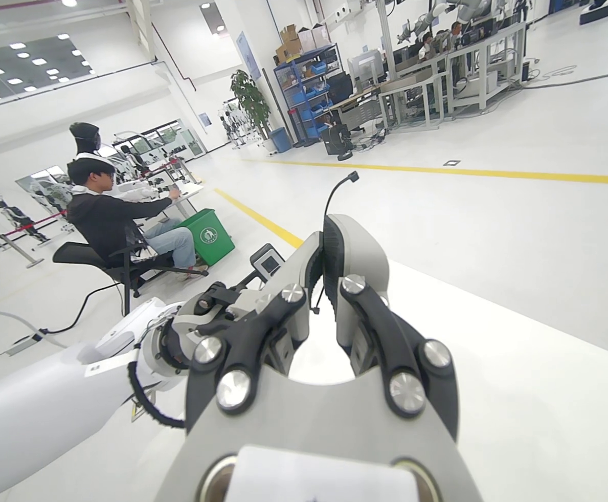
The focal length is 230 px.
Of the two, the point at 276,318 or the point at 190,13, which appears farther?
the point at 190,13

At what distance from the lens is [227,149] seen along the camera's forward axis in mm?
6600

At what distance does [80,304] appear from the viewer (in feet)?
9.293

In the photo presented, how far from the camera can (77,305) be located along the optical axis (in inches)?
111.70

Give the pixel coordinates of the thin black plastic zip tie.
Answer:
(328,201)

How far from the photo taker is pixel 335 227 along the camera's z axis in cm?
11.1

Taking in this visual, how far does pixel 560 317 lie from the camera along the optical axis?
0.866 meters

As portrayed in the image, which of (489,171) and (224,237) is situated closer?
(489,171)

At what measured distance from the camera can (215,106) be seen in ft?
20.256

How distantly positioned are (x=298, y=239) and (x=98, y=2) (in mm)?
7088

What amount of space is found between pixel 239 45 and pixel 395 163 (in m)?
4.237

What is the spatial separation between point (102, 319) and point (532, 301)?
3.249 meters

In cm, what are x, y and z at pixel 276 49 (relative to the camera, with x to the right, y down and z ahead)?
(-51.5, -387.9, 405.3)

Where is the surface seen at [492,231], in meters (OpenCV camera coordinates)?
(1.163, -0.126, 1.301)

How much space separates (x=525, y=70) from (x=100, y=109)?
8381mm

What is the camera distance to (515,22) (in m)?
2.613

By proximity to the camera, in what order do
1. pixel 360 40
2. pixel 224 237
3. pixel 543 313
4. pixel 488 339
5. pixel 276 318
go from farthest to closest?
pixel 360 40, pixel 224 237, pixel 543 313, pixel 488 339, pixel 276 318

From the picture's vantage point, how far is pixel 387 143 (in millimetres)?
3209
